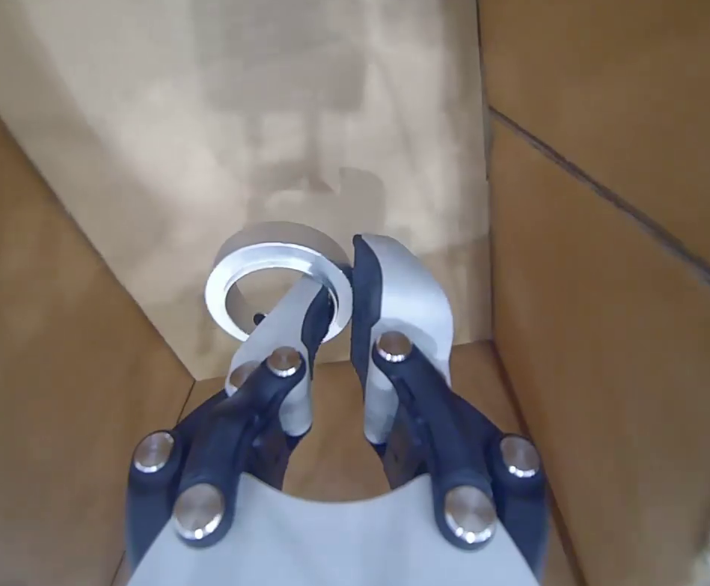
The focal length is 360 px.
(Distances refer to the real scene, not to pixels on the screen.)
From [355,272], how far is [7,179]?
16.4cm

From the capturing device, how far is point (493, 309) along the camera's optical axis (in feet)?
0.74

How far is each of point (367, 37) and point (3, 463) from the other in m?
0.22

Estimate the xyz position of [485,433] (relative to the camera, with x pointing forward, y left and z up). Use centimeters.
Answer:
(7.4, -2.6, -2.9)

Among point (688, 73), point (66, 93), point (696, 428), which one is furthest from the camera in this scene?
point (66, 93)

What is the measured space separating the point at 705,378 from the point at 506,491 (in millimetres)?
58

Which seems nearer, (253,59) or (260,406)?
(260,406)

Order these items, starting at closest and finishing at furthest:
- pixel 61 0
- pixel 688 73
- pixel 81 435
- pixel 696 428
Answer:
pixel 688 73
pixel 696 428
pixel 61 0
pixel 81 435

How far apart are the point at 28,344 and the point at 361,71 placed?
0.608 feet

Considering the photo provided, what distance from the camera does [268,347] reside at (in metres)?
0.09

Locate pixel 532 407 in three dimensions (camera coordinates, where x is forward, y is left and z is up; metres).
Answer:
(0.190, -0.092, -0.061)

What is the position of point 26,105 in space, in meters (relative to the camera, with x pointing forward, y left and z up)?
(0.147, 0.153, 0.086)

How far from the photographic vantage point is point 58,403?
158 mm

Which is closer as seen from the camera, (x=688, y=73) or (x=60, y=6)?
(x=688, y=73)

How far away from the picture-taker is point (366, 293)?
4.22 inches

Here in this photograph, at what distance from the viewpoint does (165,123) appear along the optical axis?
0.511ft

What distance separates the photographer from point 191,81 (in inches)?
5.70

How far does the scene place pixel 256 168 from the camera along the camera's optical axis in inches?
6.65

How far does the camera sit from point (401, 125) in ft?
0.51

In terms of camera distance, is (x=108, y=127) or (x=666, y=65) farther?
(x=108, y=127)

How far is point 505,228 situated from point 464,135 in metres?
0.05

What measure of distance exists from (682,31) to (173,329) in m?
0.26

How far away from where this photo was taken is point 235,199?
0.18 meters
